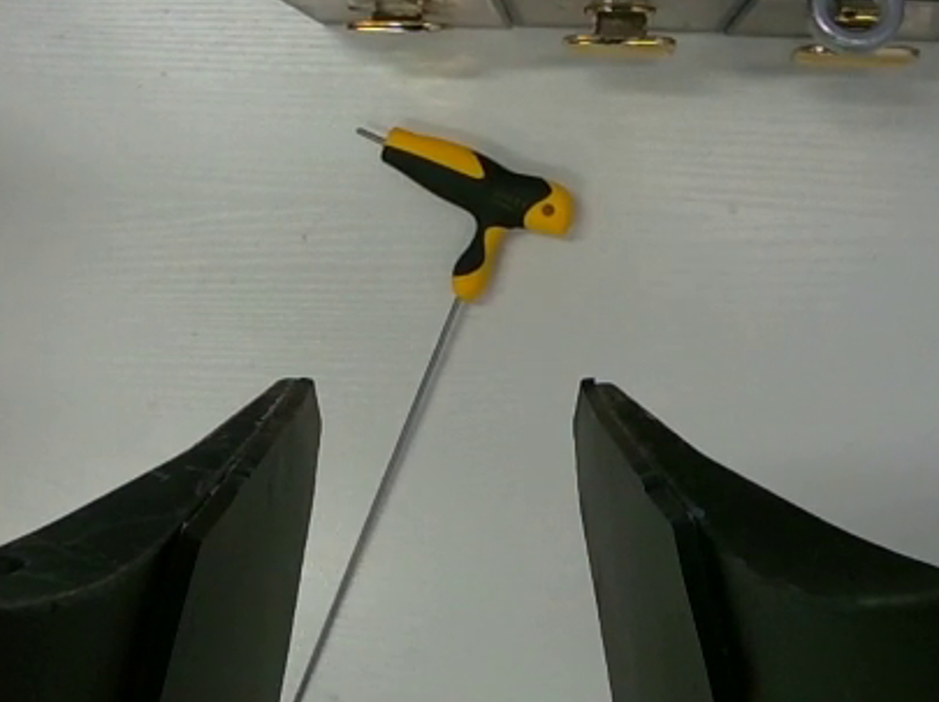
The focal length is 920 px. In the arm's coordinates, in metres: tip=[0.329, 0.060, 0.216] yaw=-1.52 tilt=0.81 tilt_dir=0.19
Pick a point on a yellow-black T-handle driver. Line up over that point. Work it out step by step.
Yellow-black T-handle driver: pixel (483, 195)
Spot straight below the gripper: (527, 295)
Offset right in the picture ≈ -0.016 m
Offset up in the picture ≈ 0.039 m
Picture right, in the arm's axes = (cos(yaw), sin(yaw)) = (cos(-1.52), sin(-1.52)) = (0.051, -0.999)
Picture up, in the arm's axes = (-sin(yaw), cos(yaw)) = (0.999, 0.051)
Move = offset right × picture right + offset up × picture up = -0.016 × (0.051, -0.999) + 0.039 × (0.999, 0.051) = (0.038, 0.018) m
Target = tip + move = (0.329, 0.060) + (0.038, 0.018) = (0.367, 0.078) m
Distance to move = √(0.038² + 0.018²) = 0.042 m
Already lined up (within 0.02 m)? 0.042 ≥ 0.02, so no
